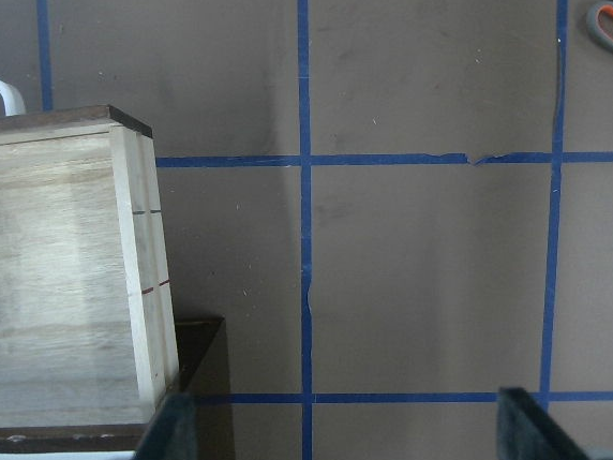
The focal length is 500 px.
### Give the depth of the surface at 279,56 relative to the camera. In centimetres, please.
45.7 centimetres

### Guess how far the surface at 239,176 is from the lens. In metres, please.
0.473 metres

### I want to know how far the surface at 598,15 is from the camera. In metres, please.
0.448 metres

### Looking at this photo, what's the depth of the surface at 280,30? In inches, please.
17.8 inches

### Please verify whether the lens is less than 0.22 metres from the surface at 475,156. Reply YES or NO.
NO

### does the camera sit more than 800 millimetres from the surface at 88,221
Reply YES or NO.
NO

